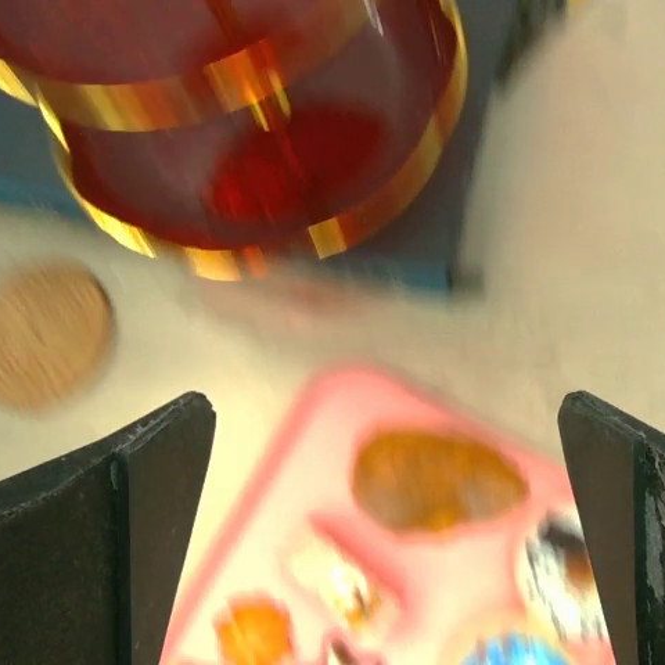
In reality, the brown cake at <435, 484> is 5.4 cm wide.
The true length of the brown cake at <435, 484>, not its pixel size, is 9.8 cm.
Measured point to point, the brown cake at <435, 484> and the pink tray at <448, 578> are 5.3 cm apart.
